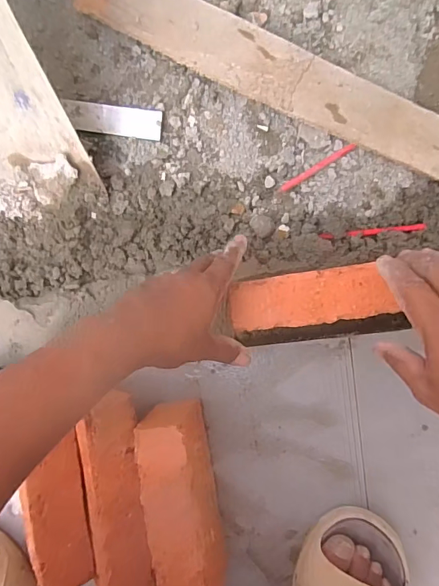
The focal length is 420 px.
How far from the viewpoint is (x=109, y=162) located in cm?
51.9

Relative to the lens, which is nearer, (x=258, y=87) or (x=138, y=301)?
(x=138, y=301)

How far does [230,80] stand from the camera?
47.8 centimetres

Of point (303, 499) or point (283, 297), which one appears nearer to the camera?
point (283, 297)

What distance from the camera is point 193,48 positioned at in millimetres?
478

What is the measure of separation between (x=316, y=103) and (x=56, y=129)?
11.27 inches

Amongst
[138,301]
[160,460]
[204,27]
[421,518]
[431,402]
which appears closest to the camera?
[431,402]

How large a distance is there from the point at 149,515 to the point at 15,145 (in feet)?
1.392

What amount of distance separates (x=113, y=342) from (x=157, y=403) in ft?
0.603

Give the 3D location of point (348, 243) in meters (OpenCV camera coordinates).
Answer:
(0.146, -0.056, 0.480)

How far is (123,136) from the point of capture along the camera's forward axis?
1.668 ft

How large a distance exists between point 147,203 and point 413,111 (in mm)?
311

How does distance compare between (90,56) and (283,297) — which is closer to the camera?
(283,297)

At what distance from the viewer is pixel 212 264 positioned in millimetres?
370

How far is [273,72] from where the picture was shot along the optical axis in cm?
47.3

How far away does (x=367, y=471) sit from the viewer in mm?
435

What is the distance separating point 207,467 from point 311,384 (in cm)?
14.0

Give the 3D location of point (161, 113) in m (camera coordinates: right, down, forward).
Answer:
(-0.067, -0.209, 0.506)

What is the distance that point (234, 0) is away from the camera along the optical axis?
1.586 feet

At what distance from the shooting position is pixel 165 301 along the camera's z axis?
0.323 meters

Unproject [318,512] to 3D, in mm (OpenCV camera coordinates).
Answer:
(108, 238, 442)

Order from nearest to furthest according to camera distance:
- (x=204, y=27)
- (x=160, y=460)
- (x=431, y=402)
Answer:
(x=431, y=402) → (x=160, y=460) → (x=204, y=27)

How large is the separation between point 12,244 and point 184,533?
407mm
